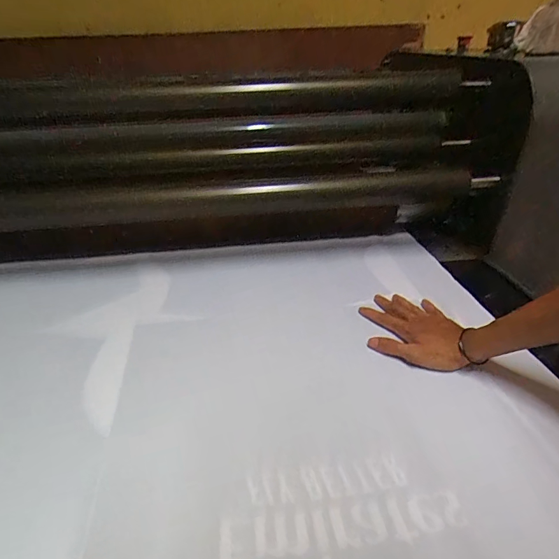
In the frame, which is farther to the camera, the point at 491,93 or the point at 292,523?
the point at 491,93

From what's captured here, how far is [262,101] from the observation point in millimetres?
727

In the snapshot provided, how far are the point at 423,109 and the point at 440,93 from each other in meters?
0.039

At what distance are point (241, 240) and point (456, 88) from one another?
0.488 metres

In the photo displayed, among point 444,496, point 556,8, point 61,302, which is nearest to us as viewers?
point 444,496

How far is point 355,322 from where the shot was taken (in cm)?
63.8

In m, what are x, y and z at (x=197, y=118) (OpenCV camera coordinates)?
(-0.147, -0.287, 0.730)

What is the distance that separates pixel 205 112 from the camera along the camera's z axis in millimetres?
727

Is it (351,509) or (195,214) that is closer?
(351,509)

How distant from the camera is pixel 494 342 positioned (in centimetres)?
49.4

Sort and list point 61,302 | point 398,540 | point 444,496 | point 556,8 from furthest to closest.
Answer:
point 556,8 → point 61,302 → point 444,496 → point 398,540

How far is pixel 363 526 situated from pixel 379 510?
0.074 feet

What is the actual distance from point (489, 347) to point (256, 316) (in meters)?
0.343

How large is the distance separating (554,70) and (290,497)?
82.8 cm

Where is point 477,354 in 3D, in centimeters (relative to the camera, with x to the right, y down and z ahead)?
(24.1, 9.3, 50.7)

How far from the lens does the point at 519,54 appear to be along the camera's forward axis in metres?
0.769

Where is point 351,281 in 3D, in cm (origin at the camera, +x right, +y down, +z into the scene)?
(14.0, 0.5, 80.5)

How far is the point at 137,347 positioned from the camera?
1.873 ft

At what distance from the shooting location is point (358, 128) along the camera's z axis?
79.7 cm

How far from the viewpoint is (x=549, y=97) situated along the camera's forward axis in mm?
755

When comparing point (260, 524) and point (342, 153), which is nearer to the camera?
point (260, 524)

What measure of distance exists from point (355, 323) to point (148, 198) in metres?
0.390

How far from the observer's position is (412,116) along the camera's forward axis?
2.594 ft
